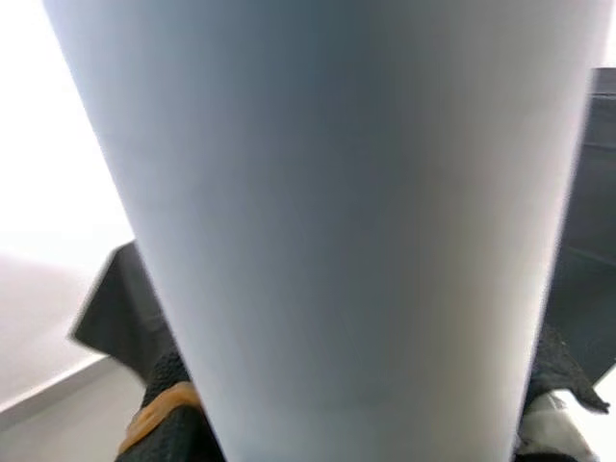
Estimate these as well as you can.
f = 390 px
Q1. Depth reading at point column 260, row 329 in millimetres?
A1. 52

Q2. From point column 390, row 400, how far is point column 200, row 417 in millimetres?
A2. 32

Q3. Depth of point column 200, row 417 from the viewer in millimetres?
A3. 67

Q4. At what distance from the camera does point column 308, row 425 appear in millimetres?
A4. 60

